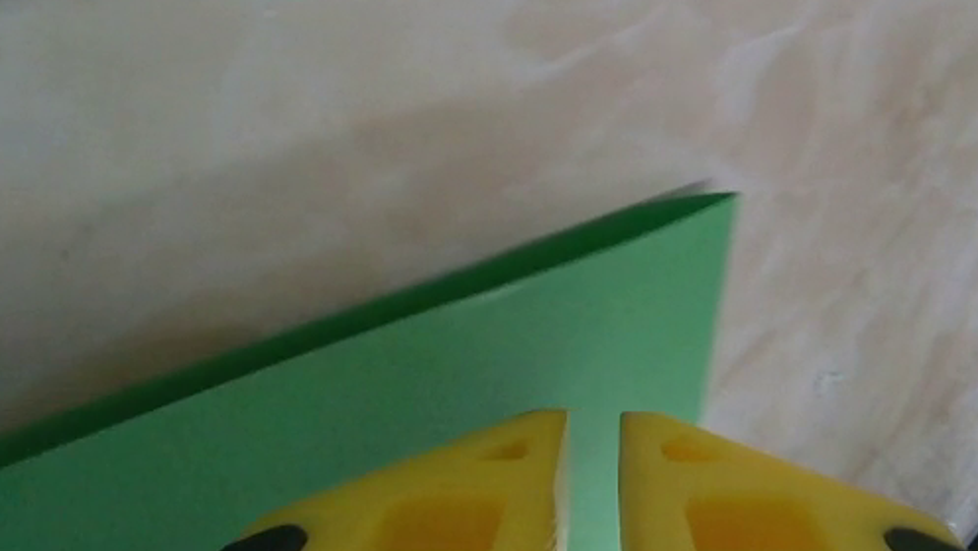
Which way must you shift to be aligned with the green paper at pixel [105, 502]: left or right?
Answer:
left
